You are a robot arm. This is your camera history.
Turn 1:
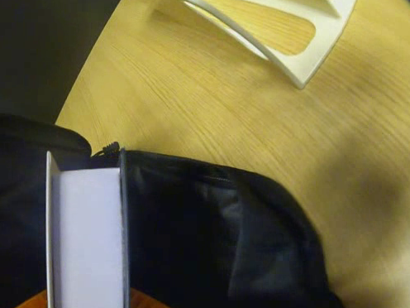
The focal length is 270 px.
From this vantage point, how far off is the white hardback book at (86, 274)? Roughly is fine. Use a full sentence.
Measured from the camera, the white hardback book at (86, 274) is 0.09 meters away.
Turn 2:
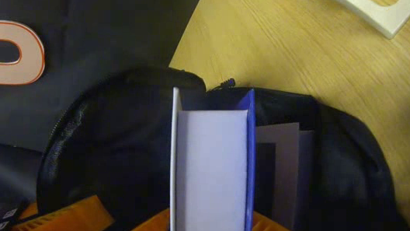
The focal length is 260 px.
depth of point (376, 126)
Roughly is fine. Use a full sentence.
The estimated depth of point (376, 126) from the camera is 0.17 meters.
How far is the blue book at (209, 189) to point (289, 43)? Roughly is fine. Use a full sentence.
The distance from the blue book at (209, 189) to point (289, 43) is 0.23 meters.
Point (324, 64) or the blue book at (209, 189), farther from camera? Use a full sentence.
Ranking point (324, 64) and the blue book at (209, 189) by depth, the farther comes out as point (324, 64).
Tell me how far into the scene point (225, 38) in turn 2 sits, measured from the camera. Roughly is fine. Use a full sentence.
Seen from the camera, point (225, 38) in turn 2 lies at a depth of 0.41 meters.
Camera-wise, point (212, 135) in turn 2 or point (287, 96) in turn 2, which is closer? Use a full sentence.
Comparing point (212, 135) in turn 2 with point (287, 96) in turn 2, the nearer to the camera is point (212, 135) in turn 2.
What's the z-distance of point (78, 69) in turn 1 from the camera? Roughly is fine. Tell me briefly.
The depth at point (78, 69) in turn 1 is 0.54 meters.
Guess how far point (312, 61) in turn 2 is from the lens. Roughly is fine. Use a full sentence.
Point (312, 61) in turn 2 has a depth from the camera of 0.24 meters.
